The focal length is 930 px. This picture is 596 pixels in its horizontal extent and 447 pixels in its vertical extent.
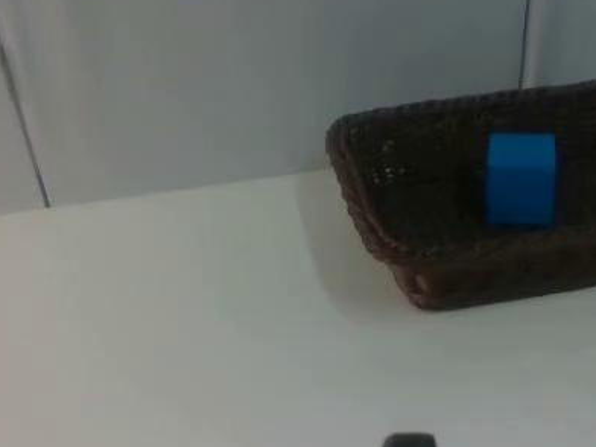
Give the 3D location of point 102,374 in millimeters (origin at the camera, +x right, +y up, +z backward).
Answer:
(-126, -98, -617)

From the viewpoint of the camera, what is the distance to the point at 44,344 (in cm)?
64.4

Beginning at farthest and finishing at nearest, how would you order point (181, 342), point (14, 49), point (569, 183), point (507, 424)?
point (569, 183) > point (14, 49) > point (181, 342) > point (507, 424)

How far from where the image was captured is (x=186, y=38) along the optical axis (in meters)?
0.700

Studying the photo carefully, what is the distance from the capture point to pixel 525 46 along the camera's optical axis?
0.752 metres

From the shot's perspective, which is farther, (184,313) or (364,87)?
(364,87)

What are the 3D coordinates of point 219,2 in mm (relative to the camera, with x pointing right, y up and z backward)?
(-56, 160, -688)

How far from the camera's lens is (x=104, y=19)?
0.681 meters

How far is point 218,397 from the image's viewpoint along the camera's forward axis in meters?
0.593

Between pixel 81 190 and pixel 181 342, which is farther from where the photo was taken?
pixel 81 190

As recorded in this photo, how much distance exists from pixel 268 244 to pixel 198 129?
0.362 feet

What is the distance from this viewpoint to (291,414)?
577mm

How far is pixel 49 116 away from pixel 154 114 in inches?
2.98

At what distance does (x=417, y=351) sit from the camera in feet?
2.009

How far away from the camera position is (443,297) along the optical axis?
62.5 centimetres

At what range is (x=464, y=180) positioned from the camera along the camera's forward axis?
741 mm

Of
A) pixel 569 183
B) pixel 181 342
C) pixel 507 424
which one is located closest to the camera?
pixel 507 424

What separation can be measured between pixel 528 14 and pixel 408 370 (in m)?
0.316

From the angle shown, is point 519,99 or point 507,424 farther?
point 519,99

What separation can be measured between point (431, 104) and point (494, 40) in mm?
78

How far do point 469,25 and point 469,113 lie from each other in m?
0.071

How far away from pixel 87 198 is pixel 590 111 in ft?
1.350

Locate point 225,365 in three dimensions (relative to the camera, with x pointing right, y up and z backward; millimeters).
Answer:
(-47, -93, -615)
